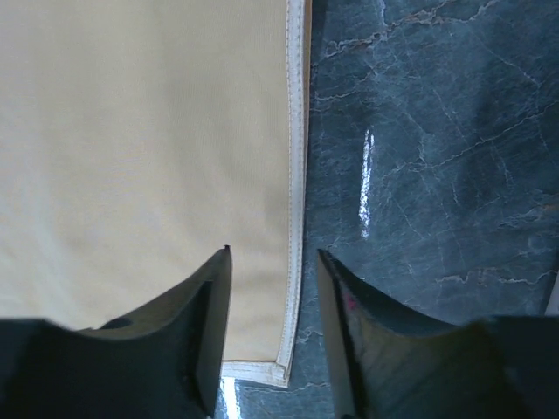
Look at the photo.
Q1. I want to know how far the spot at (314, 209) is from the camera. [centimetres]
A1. 17.9 cm

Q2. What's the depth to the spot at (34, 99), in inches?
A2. 6.9 in

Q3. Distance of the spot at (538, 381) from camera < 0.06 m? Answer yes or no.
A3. yes

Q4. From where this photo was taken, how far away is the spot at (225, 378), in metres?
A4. 0.227 m

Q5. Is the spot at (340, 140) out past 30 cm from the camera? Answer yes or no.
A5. no

